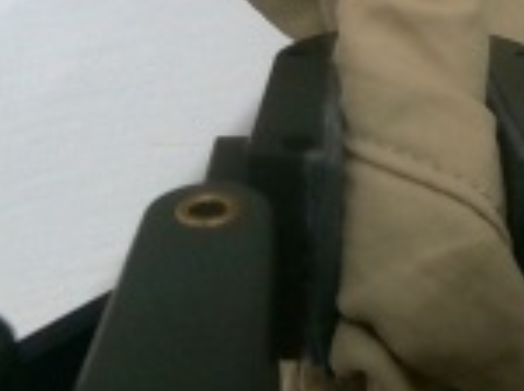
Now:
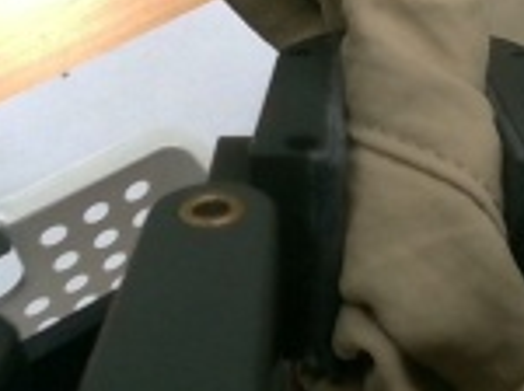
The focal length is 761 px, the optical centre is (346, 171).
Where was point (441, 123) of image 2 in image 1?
moved
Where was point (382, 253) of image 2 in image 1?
moved
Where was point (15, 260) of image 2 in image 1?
out of view
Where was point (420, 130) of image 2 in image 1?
moved
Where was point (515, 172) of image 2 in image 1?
on the gripper
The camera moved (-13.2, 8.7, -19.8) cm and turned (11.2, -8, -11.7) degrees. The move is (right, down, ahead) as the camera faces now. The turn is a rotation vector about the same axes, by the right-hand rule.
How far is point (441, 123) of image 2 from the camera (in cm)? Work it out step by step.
Match in image 1: it moved, so can't triangulate
Depth ≈ 9.3 cm
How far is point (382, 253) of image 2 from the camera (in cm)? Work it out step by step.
Match in image 1: it moved, so can't triangulate
Depth ≈ 8.8 cm
